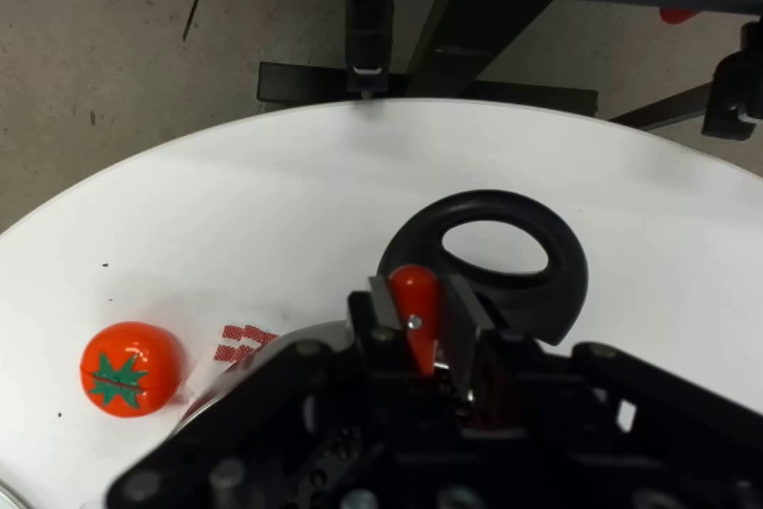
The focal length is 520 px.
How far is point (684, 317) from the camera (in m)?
0.32
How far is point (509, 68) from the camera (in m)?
1.01
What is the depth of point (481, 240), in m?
0.32
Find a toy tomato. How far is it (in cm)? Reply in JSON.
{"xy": [131, 359], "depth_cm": 30.3}
